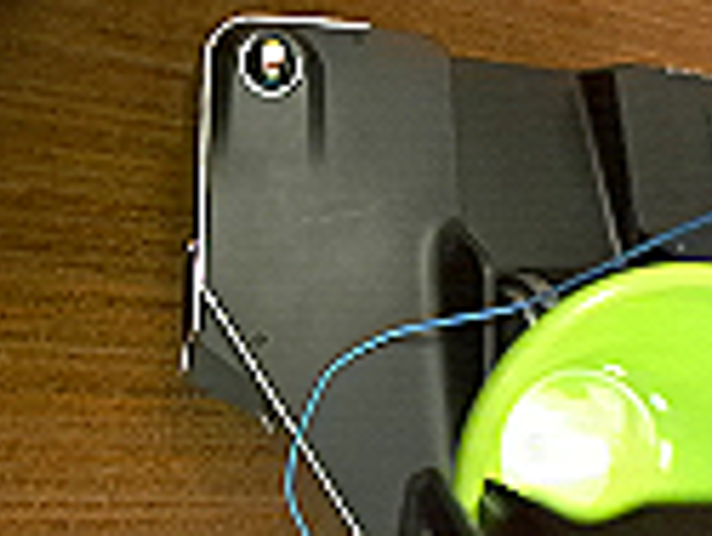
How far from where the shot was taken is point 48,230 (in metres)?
0.627

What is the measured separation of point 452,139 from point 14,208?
1.716ft

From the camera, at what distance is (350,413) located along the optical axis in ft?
1.311

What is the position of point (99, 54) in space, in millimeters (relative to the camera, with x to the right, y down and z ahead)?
(-317, -264, 639)

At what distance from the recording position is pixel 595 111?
0.569 meters

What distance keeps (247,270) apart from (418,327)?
0.144 meters

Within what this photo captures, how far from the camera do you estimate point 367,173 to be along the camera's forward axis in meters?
0.452

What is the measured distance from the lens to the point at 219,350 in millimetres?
406

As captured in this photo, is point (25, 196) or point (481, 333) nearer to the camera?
point (481, 333)

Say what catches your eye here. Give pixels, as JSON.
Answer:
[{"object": "bright lime green bowl", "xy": [652, 384]}]

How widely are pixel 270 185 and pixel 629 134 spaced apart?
0.381m

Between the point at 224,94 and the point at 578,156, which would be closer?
the point at 224,94

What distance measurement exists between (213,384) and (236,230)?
0.147 m

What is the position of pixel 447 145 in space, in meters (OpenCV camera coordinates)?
(0.084, -0.113, 0.474)

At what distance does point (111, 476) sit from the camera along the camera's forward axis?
60.4cm

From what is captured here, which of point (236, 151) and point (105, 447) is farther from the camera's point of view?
point (105, 447)

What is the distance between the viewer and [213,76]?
1.430 ft

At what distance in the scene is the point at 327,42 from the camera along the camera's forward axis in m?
0.471
